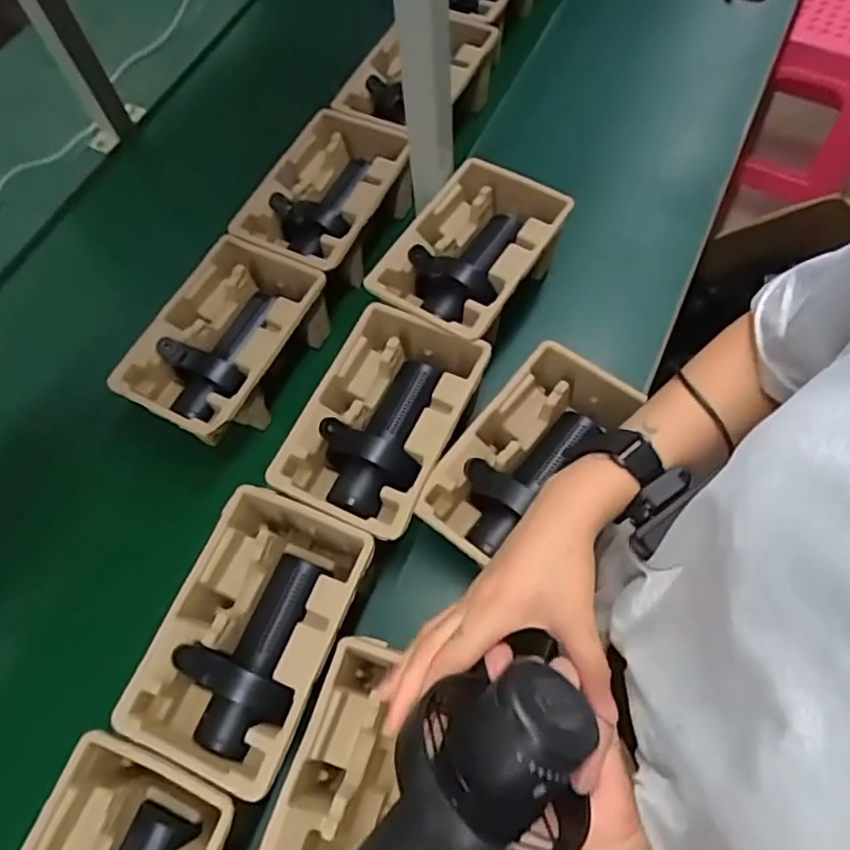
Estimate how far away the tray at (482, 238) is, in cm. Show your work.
Edge pixels: (535, 181), (422, 317)
Real size ≈ 20.5 cm
Size in pixels = √((535 − 422)² + (317 − 181)²) = 177 px
Focal length ≈ 620 px
Distance = focal length × real size ÷ size in pixels = 620 × 20.5 ÷ 177 = 71.8 cm
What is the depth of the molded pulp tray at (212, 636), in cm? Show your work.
Edge pixels: (311, 509), (182, 767)
Real size ≈ 26.9 cm
Size in pixels = √((311 − 182)² + (767 − 509)²) = 288 px
Distance = focal length × real size ÷ size in pixels = 620 × 26.9 ÷ 288 = 57.9 cm
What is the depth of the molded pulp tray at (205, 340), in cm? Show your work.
Edge pixels: (284, 256), (172, 424)
Real size ≈ 23.4 cm
Size in pixels = √((284 − 172)² + (424 − 256)²) = 202 px
Distance = focal length × real size ÷ size in pixels = 620 × 23.4 ÷ 202 = 71.8 cm
